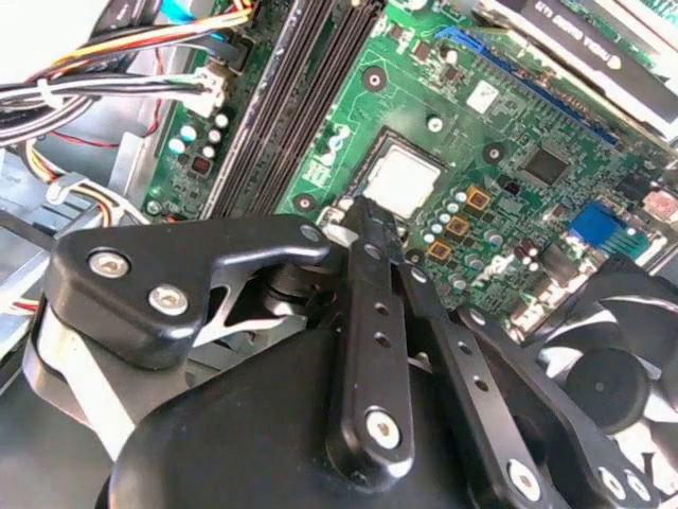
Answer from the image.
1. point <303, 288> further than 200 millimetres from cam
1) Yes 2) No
2
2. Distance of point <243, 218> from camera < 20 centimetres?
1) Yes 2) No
1
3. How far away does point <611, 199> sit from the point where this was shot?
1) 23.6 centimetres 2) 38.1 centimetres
1
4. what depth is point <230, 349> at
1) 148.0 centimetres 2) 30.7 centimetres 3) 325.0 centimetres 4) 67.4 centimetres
2
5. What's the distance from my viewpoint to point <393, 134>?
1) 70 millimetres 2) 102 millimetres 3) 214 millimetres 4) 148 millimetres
3
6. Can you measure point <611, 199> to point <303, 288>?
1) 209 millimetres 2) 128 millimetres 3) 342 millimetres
1
